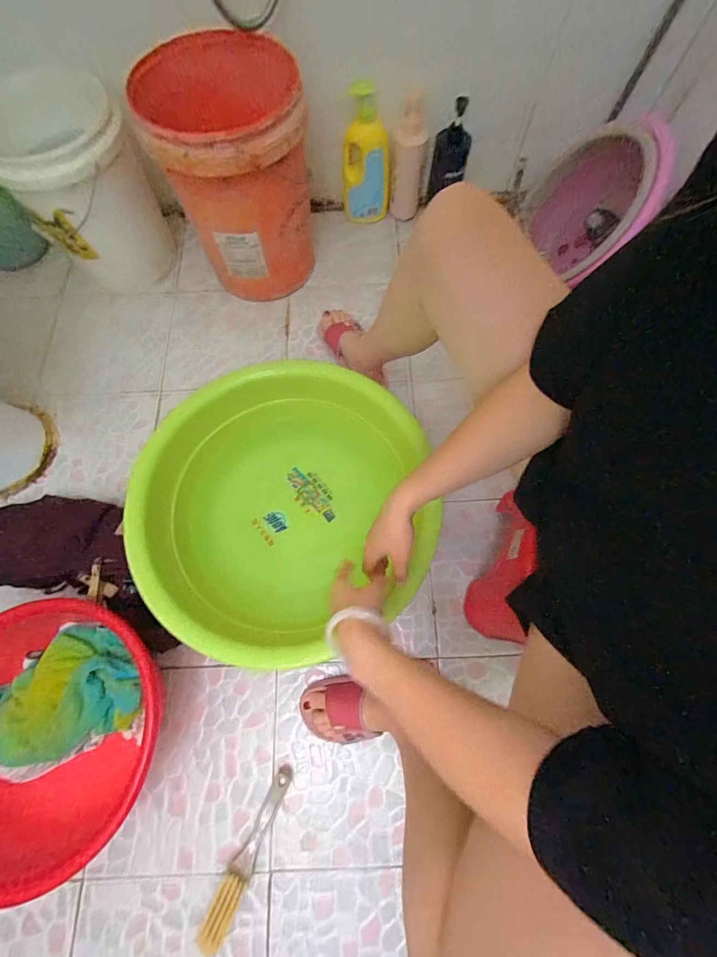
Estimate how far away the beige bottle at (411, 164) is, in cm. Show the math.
Edge pixels: (411, 92), (407, 220)
Real size ≈ 34.4 cm
Size in the image = √((411 − 407)² + (220 − 92)²) = 128 px
Focal length ≈ 370 px
Distance = focal length × real size ÷ size in the image = 370 × 34.4 ÷ 128 = 99.4 cm
